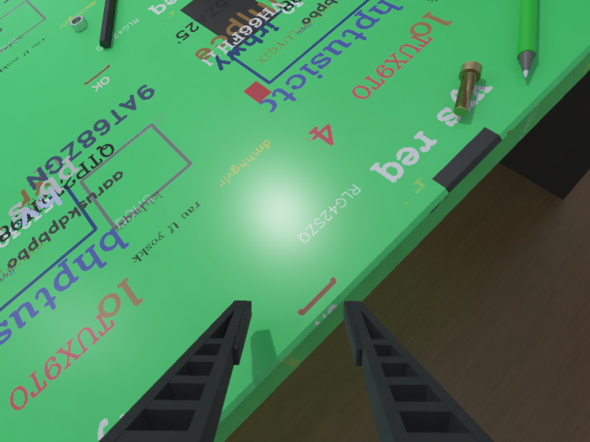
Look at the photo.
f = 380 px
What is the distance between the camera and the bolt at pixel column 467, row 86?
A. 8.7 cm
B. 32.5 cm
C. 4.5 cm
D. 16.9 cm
D
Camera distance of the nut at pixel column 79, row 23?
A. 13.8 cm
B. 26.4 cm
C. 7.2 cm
B
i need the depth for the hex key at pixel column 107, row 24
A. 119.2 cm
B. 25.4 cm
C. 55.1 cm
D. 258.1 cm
B
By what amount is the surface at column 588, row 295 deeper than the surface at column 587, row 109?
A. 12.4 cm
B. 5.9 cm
A
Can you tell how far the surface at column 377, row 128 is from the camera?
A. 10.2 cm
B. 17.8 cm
B
